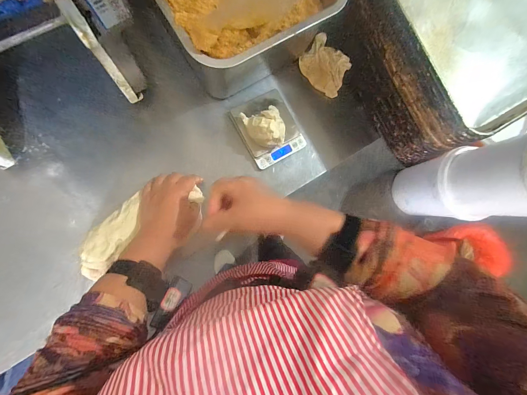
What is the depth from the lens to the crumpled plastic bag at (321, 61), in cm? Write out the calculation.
Opposite edges: (300, 55), (338, 94)
Actual size across the line of sight: about 10.5 cm
Size in pixels = sqrt((338 - 300)^2 + (94 - 55)^2) = 54 px
Focal length: about 260 px
Depth = focal length * actual size / size in pixels = 260 * 10.5 / 54 = 50.6 cm
